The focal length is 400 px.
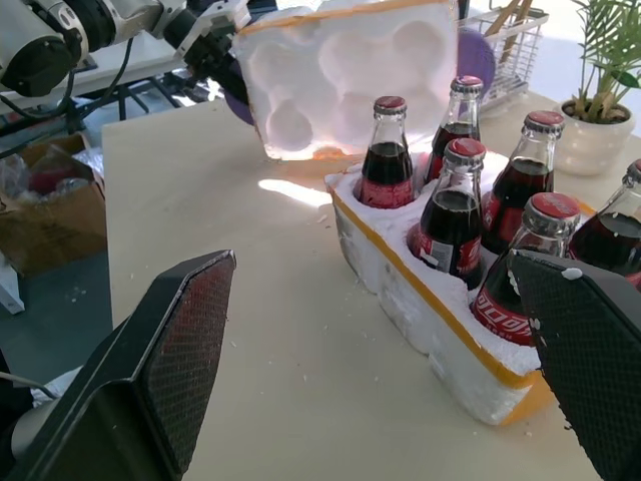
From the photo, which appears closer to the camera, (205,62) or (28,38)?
(28,38)

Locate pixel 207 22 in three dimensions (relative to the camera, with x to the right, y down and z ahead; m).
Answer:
(-0.123, -0.245, 0.442)

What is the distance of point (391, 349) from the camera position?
1.188 ft

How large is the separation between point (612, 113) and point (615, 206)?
1.242ft

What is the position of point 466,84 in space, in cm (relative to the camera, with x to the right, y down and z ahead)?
(13.6, -14.1, 35.6)

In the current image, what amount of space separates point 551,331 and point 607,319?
0.058 ft

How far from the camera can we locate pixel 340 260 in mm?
454

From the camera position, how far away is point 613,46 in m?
0.473

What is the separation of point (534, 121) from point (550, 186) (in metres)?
0.058

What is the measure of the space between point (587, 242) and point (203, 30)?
1.433 ft

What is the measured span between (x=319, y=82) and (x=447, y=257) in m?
0.247

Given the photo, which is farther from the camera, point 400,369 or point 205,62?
point 205,62

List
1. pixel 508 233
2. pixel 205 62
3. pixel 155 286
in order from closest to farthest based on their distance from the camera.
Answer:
pixel 155 286, pixel 508 233, pixel 205 62

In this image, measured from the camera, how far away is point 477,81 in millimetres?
362

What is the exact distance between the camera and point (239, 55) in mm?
421

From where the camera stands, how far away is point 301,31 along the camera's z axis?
398 mm

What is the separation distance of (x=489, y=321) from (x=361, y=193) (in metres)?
0.169

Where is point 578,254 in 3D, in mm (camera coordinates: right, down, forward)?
(183, 10, 274)

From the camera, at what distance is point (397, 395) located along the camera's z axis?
33.1cm

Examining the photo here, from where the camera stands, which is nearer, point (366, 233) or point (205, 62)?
point (366, 233)

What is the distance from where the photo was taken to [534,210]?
224 millimetres

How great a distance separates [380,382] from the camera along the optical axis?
1.118 ft

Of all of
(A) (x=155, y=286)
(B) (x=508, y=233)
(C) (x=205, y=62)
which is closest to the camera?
(A) (x=155, y=286)
